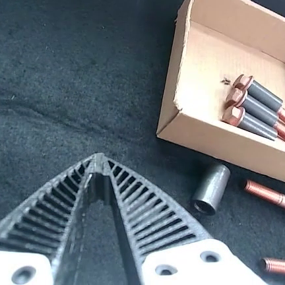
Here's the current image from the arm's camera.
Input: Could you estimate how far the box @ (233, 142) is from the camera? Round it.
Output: 21 cm.
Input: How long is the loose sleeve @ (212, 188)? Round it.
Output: 4 cm.
